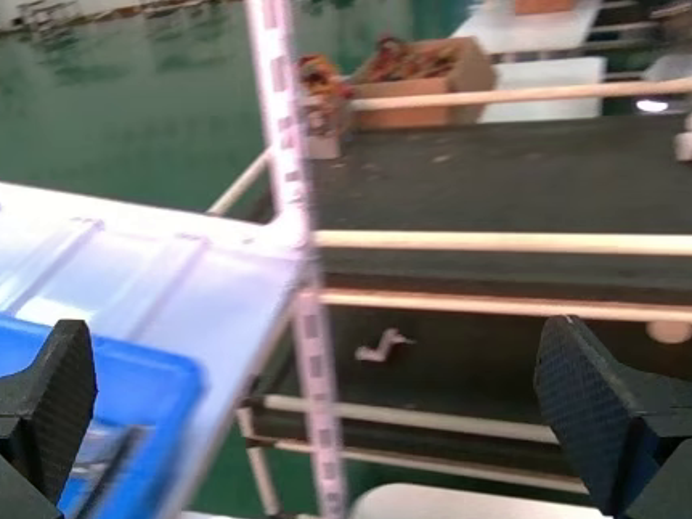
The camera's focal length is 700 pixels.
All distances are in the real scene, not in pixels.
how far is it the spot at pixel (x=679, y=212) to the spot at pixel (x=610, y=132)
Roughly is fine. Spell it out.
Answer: four hundred six millimetres
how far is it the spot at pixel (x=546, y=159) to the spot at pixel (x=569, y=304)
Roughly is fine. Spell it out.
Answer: four hundred twenty-nine millimetres
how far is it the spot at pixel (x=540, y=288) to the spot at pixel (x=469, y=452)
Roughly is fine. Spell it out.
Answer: three hundred eighty-five millimetres
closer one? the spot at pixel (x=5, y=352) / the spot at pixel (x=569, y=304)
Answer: the spot at pixel (x=5, y=352)
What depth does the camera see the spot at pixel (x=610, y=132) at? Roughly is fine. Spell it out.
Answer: one thousand five hundred twenty-eight millimetres
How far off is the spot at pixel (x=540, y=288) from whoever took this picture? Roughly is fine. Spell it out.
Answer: one thousand ninety-eight millimetres
